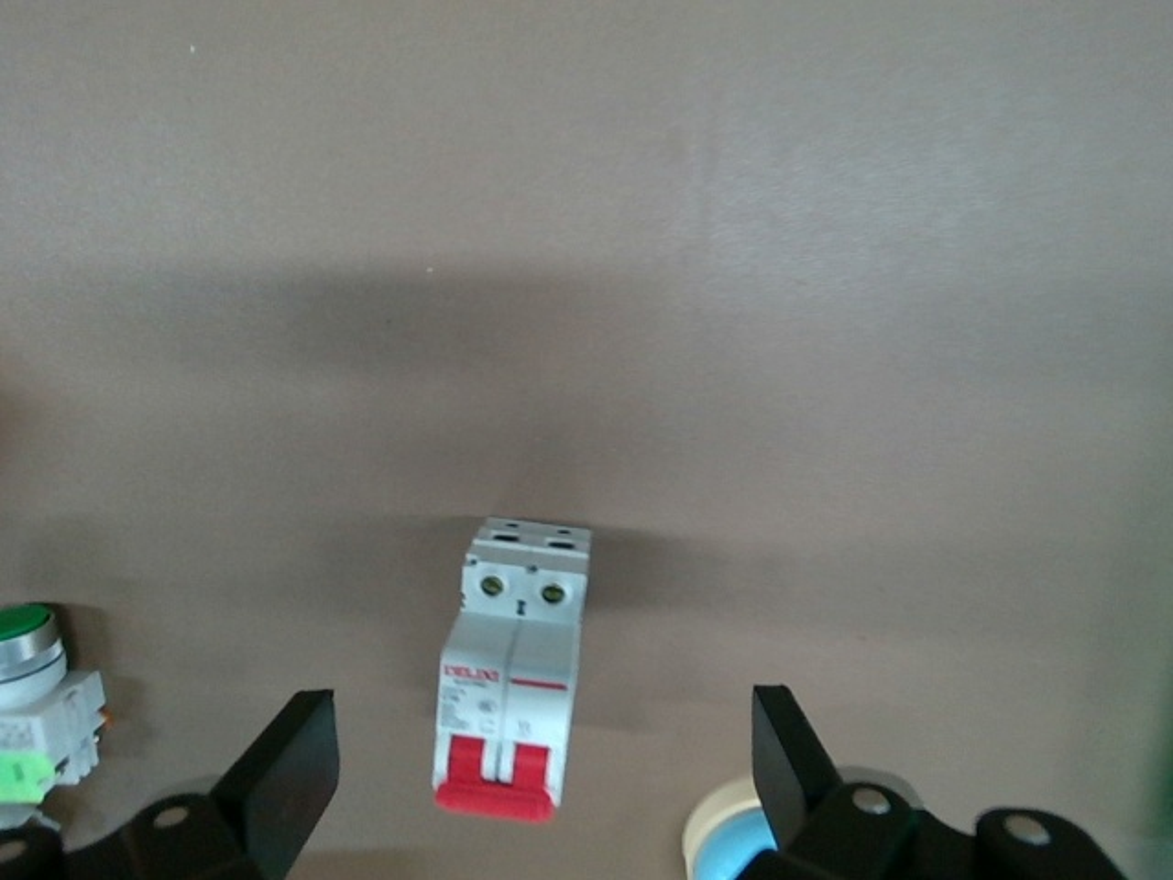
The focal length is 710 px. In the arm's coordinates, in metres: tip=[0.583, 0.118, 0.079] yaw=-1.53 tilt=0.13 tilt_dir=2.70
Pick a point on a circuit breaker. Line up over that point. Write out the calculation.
Circuit breaker: at (514, 666)
Where the gripper would land: (561, 609)
Gap right in the image ≈ -0.011 m
Gap up in the image ≈ -0.007 m
Image right, in the arm's axes = (cos(yaw), sin(yaw)) = (cos(-1.53), sin(-1.53)) = (0.041, -0.999)
Image up, in the arm's axes = (-sin(yaw), cos(yaw)) = (0.999, 0.041)
Move = gap right * image right + gap up * image up = -0.011 * (0.041, -0.999) + (-0.007) * (0.999, 0.041) = (-0.007, 0.011) m
Goal = tip + move = (0.583, 0.118) + (-0.007, 0.011) = (0.576, 0.129) m
Distance to move = sqrt((-0.007)^2 + 0.011^2) = 0.013 m
Lined up before moving (within 0.02 m)? 0.013 < 0.02, so yes
